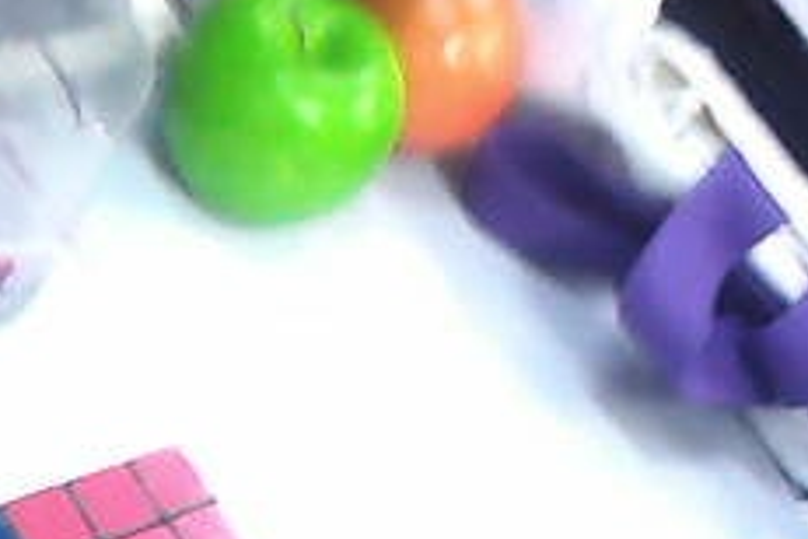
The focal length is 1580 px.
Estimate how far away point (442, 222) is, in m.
0.59
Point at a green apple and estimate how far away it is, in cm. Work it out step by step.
Location: (285, 99)
Edge pixels: (169, 98), (404, 98)
Span in pixels = 404 - 169 = 235 px
Real span: about 7.6 cm
Depth = focal length * real span / span in pixels = 1580 * 7.6 / 235 = 51.1 cm
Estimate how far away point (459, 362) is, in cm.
55.1
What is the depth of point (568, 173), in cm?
58.2
